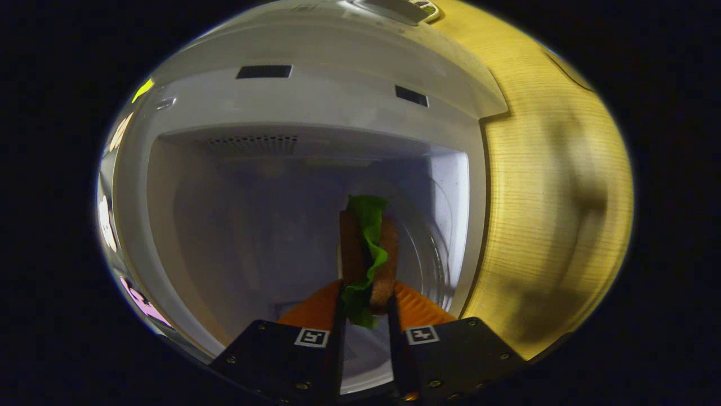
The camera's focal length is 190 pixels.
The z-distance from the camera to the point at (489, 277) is five inches.
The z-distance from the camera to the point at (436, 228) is six inches.
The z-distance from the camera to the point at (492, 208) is five inches.
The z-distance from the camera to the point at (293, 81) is two inches.
